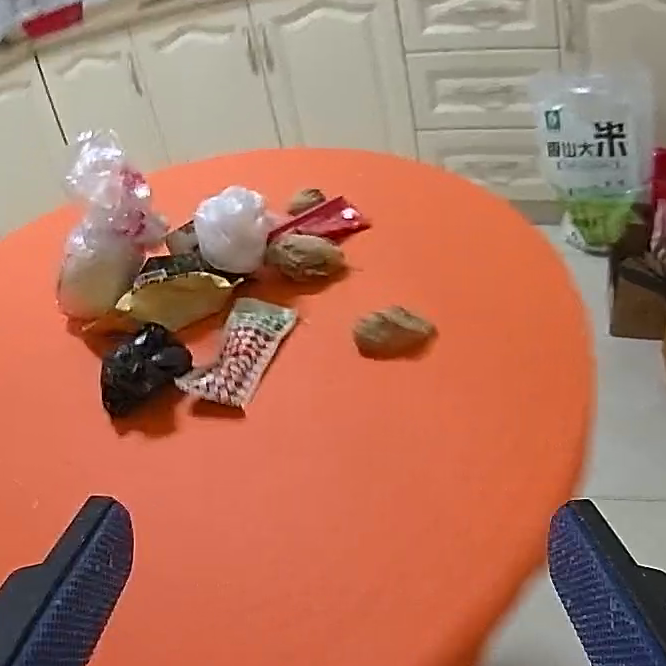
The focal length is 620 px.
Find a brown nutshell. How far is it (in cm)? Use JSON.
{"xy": [392, 330], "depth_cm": 31.8}
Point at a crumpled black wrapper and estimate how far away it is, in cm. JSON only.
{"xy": [143, 366], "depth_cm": 31.9}
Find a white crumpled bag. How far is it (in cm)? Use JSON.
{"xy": [232, 230], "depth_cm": 36.2}
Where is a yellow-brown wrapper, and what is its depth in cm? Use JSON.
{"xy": [176, 298], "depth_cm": 35.5}
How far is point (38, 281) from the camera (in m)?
0.465
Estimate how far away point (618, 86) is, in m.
1.332
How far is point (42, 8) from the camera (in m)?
2.210
